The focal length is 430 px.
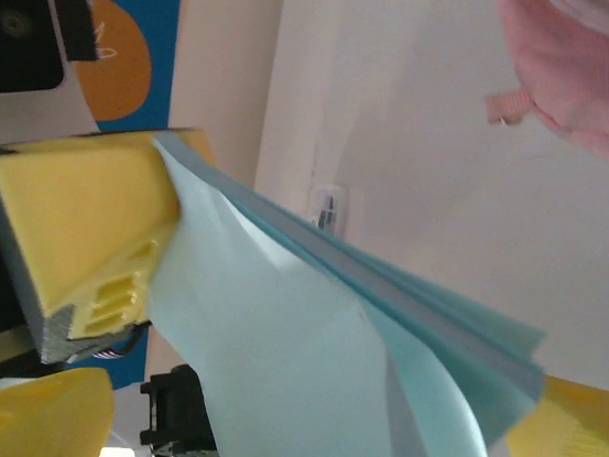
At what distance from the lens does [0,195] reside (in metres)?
0.09

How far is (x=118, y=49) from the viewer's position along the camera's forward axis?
60.0cm

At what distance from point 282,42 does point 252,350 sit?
1.908 ft

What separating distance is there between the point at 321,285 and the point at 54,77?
133 millimetres

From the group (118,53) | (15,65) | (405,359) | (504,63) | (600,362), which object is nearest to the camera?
(405,359)

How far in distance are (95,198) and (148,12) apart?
2.031ft

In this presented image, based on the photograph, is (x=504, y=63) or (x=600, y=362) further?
(x=504, y=63)

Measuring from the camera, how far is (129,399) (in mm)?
412

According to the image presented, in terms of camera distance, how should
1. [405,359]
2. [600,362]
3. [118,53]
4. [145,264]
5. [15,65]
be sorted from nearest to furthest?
[405,359], [145,264], [15,65], [600,362], [118,53]

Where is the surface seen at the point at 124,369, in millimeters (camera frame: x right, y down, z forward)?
(-300, 236, 714)

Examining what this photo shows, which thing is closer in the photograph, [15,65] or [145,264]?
[145,264]

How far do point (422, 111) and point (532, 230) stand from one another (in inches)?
4.93

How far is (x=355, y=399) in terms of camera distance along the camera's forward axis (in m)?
0.07

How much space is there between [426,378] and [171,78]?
0.66m

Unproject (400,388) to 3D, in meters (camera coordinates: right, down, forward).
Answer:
(0.015, 0.024, 0.066)

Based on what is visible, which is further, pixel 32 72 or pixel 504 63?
pixel 504 63

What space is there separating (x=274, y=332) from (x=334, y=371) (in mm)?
14

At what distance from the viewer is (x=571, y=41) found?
0.12 meters

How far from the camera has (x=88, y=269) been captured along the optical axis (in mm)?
86

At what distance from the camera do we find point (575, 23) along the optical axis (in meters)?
0.12

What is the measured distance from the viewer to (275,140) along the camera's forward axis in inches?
23.24

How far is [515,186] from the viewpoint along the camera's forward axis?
23.0 cm

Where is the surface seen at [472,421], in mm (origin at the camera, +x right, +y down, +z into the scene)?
(26, 29, 65)
